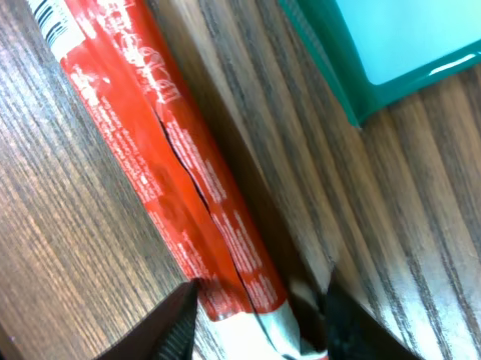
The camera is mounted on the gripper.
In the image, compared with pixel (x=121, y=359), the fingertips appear higher.
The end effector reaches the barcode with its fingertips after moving 4.9 centimeters to the left, 7.1 centimeters up and 1.4 centimeters forward.
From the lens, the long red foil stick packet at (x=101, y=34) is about 7.7 centimeters away.
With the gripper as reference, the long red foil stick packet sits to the left.
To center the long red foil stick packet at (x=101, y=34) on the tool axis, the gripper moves 3.8 centimeters to the left and 7.1 centimeters up.
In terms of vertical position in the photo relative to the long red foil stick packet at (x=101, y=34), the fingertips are further down.
